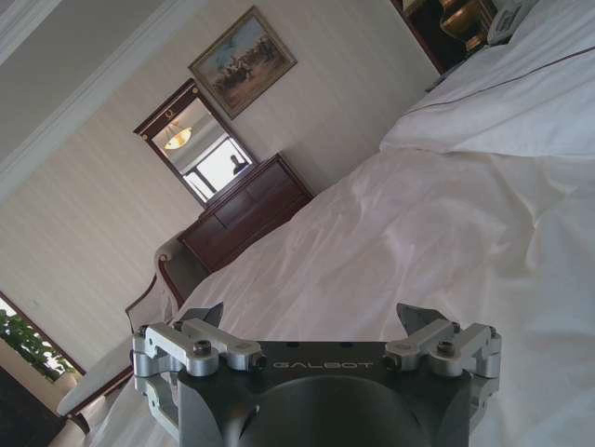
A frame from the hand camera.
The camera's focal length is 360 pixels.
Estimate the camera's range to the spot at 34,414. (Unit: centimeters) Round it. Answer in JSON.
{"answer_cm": 416}

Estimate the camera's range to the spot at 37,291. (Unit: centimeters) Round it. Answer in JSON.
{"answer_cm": 385}

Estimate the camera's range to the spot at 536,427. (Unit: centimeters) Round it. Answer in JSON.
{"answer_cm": 25}

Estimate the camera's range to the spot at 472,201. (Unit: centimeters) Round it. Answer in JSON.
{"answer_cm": 56}

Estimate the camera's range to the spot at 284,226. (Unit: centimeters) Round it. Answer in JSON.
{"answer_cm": 151}

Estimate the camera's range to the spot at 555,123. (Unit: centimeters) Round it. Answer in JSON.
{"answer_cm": 49}

